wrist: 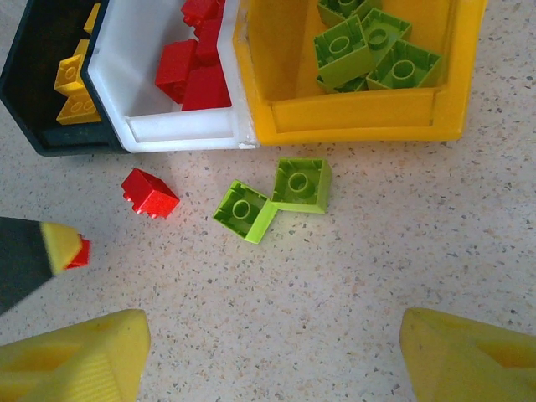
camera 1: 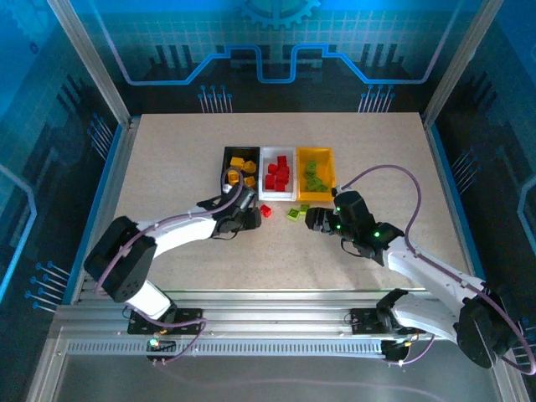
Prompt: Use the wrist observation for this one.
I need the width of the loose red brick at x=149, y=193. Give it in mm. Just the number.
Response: 44

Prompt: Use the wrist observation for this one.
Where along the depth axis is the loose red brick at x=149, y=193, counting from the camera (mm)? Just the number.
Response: 244

